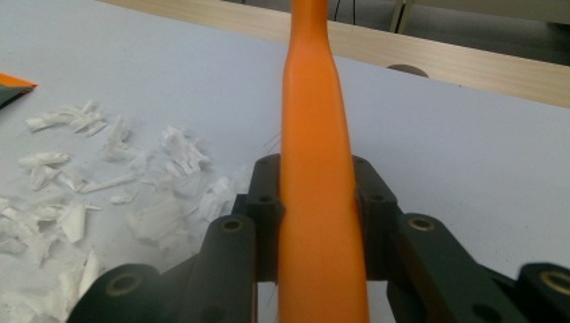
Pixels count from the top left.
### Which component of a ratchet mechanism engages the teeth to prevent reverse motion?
The pawl

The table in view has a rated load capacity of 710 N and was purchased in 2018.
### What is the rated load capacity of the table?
The rated load capacity of the table is 710 N.

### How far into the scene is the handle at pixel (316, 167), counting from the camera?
From the lens, the handle at pixel (316, 167) is about 7.6 cm away.

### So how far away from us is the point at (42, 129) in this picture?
The point at (42, 129) has a depth from the camera of 24.6 cm.

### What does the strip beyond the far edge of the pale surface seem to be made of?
Wood or wood-effect laminate

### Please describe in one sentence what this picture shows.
A dark gripper holds a smooth orange handle-like object above a pale surface, with crumpled white scraps scattered to the left.

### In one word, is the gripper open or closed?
Closed

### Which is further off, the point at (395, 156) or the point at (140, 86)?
For the point at (395, 156) versus the point at (140, 86), the deeper object is the point at (140, 86).

